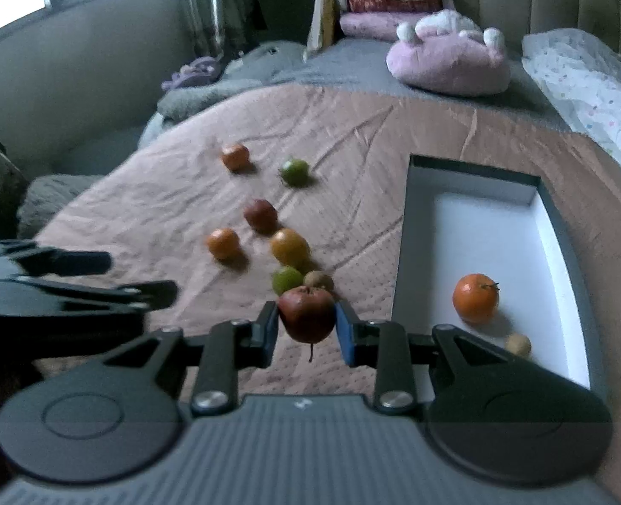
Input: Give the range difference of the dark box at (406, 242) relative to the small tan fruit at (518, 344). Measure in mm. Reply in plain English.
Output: The gap is 111 mm.
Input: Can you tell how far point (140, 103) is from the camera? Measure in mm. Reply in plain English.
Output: I'd say 1172 mm.
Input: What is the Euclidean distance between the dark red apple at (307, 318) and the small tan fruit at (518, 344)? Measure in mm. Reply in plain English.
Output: Around 174 mm.
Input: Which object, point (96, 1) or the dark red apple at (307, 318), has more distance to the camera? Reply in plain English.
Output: Point (96, 1) is farther.
